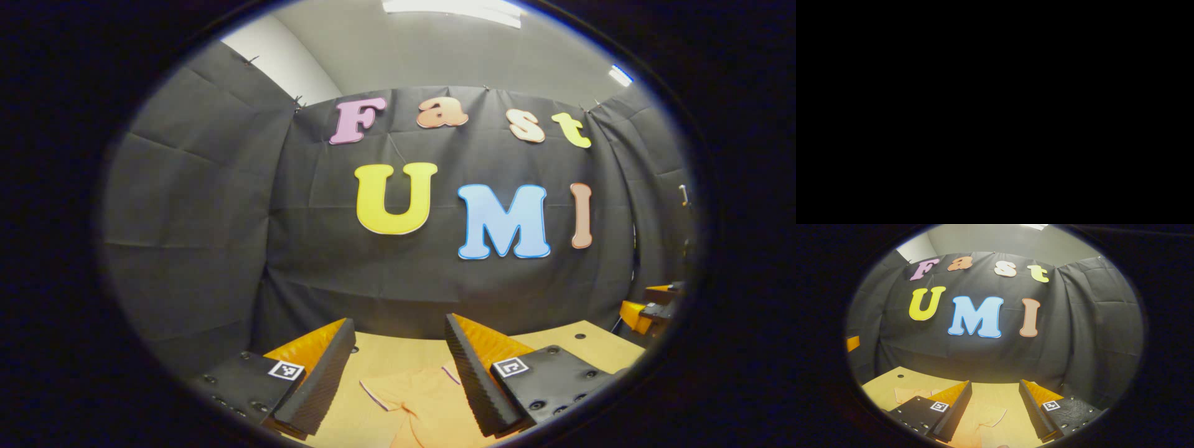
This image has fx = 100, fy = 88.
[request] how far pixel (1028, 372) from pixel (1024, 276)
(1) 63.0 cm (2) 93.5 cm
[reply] 2
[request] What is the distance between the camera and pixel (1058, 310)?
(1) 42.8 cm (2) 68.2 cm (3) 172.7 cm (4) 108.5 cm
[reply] 2
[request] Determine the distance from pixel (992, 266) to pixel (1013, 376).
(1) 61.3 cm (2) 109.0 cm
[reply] 2
